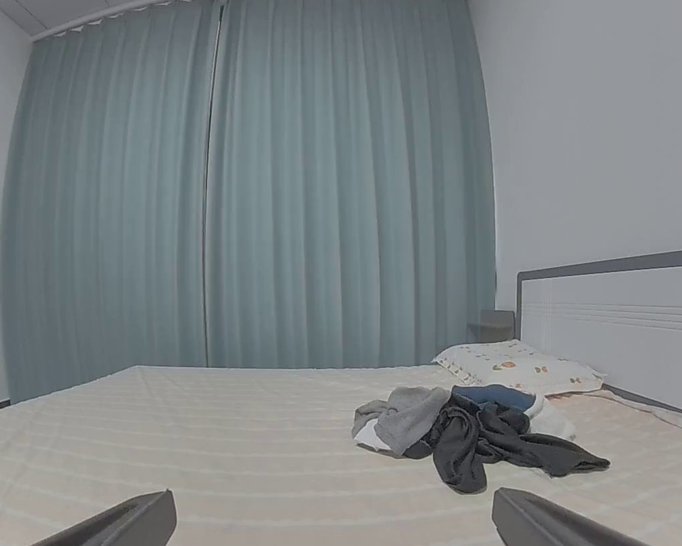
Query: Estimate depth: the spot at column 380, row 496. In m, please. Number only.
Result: 0.50
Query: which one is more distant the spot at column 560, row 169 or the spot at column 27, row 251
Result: spot at column 27, row 251
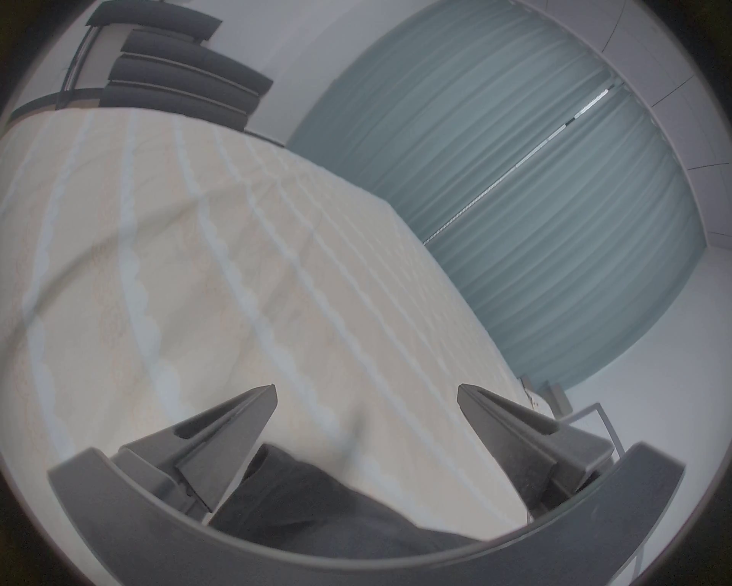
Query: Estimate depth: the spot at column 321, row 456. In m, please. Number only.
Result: 0.11
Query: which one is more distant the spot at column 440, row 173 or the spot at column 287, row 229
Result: spot at column 440, row 173
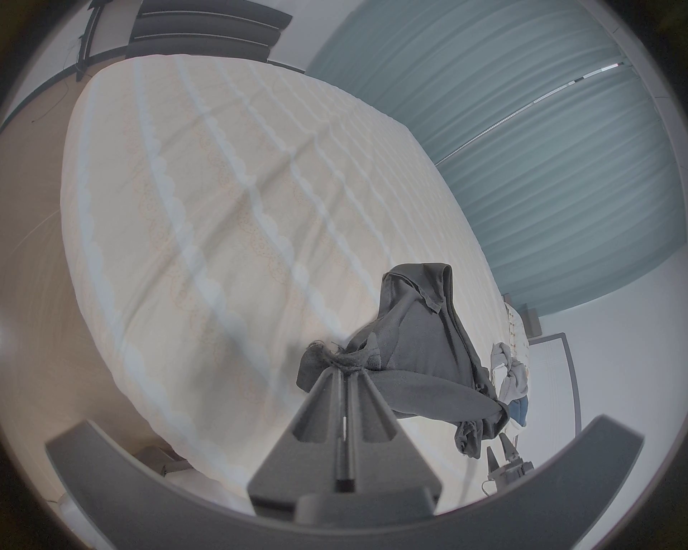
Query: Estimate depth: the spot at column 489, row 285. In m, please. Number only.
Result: 0.85
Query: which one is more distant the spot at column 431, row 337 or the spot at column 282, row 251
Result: spot at column 431, row 337
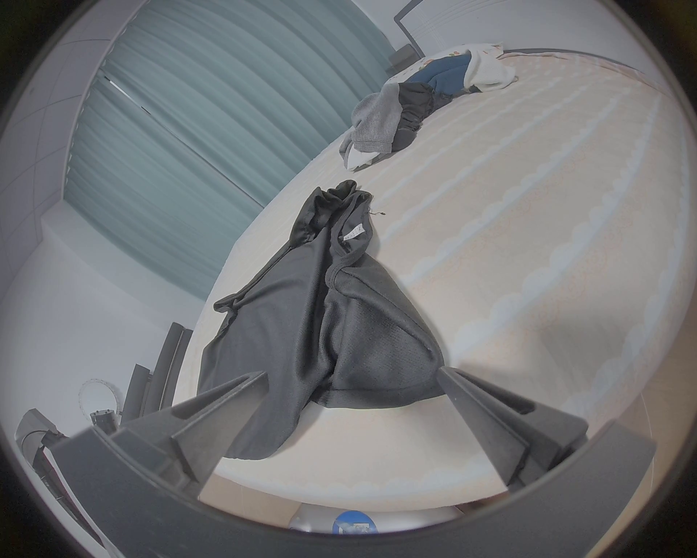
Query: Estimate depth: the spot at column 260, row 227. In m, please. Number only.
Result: 0.85
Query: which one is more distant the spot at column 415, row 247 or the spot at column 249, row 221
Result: spot at column 249, row 221
